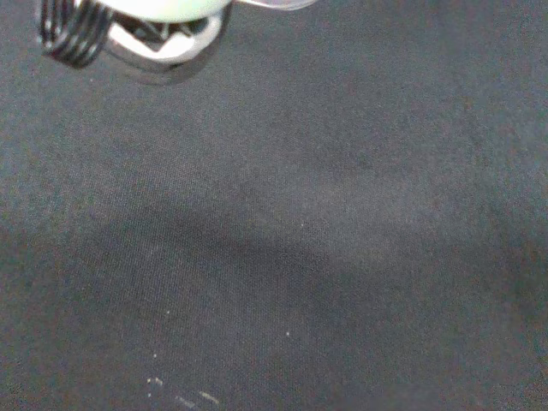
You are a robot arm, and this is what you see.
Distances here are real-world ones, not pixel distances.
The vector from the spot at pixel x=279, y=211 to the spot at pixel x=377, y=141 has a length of 0.05 m.
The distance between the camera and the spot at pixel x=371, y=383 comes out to 0.15 m.
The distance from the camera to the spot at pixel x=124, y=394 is 0.14 m.
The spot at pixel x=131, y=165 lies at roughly 0.19 m from the camera.
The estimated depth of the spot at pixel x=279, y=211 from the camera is 0.18 m.
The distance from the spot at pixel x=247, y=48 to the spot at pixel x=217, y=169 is 0.07 m.
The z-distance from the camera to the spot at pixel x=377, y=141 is 0.21 m.
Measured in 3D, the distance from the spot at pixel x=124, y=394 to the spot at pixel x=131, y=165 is 0.08 m.
